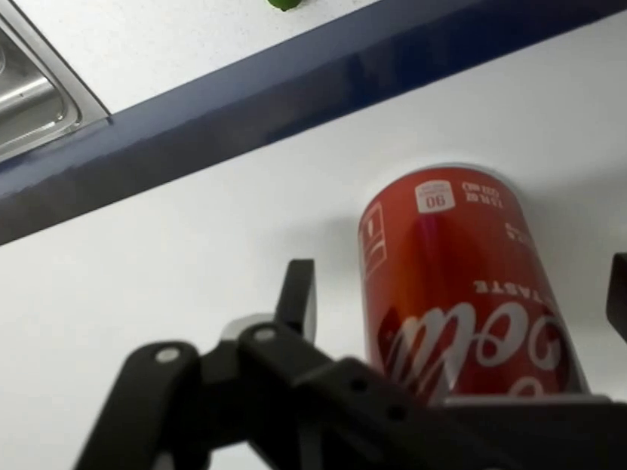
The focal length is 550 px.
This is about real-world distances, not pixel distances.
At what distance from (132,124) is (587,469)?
8.01 inches

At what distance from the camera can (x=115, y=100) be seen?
908 millimetres

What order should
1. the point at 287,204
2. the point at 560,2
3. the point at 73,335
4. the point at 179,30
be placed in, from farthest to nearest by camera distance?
1. the point at 179,30
2. the point at 73,335
3. the point at 287,204
4. the point at 560,2

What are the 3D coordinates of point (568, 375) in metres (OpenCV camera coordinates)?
(0.063, 0.035, 0.132)

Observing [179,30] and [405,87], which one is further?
[179,30]

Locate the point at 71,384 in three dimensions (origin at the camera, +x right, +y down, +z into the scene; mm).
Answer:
(-107, 66, 259)

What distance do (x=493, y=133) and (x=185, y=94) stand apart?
0.13 m

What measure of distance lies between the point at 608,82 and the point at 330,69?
0.09 meters

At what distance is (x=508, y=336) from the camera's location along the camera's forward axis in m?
0.13

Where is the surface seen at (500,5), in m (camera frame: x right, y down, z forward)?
(0.059, -0.072, 0.166)

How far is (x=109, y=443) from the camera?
88mm

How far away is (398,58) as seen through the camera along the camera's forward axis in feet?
0.56

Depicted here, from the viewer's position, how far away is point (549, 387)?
4.97 inches

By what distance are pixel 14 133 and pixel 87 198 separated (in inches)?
36.68

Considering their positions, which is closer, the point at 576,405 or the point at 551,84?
the point at 576,405

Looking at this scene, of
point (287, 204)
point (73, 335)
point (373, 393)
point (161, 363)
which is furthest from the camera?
point (73, 335)

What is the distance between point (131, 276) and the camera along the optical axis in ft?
0.70

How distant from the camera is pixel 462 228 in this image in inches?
5.95

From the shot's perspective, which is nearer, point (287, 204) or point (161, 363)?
point (161, 363)

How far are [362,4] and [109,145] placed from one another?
2.146ft

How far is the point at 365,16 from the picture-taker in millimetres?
204

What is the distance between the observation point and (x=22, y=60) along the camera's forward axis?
3.276ft

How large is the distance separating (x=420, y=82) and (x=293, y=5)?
646 millimetres
